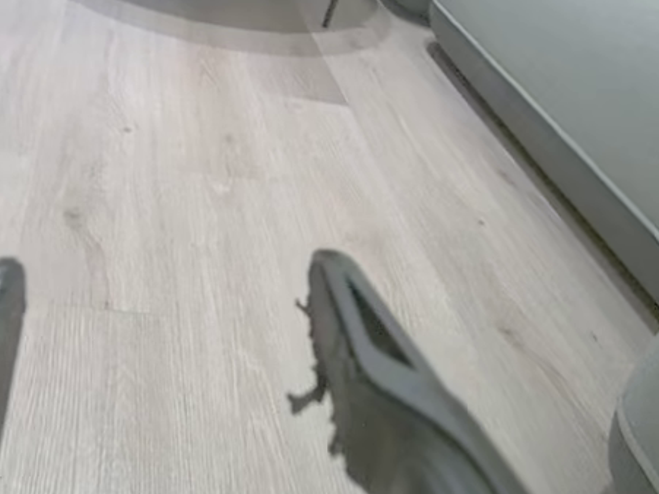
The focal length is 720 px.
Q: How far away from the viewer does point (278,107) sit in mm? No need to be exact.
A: 1274mm
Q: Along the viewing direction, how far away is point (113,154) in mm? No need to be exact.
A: 994mm
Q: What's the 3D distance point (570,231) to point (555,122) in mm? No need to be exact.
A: 188mm
